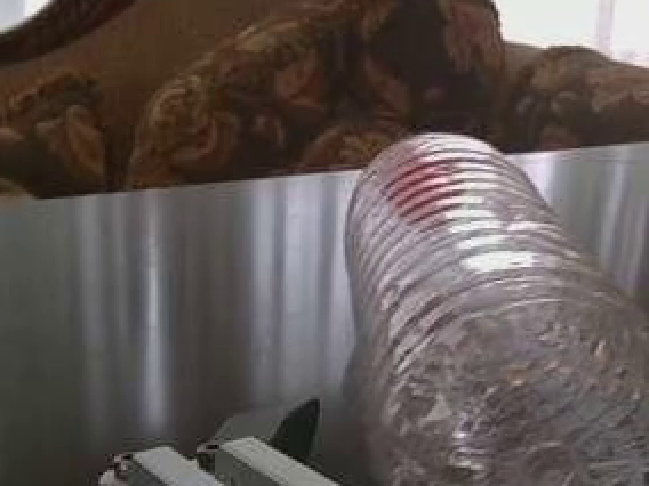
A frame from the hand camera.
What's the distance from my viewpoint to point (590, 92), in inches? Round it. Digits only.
59

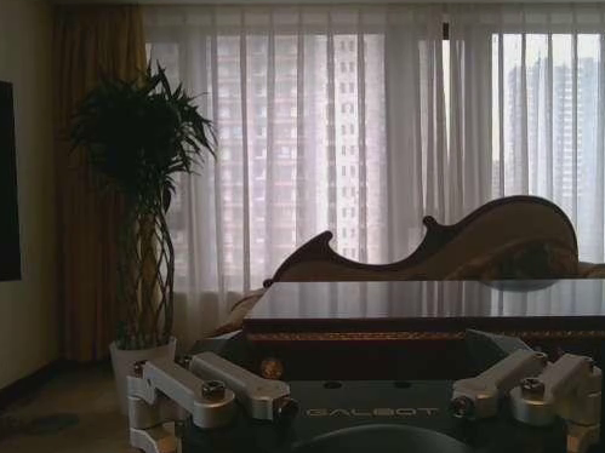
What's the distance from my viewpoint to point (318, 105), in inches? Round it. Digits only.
122

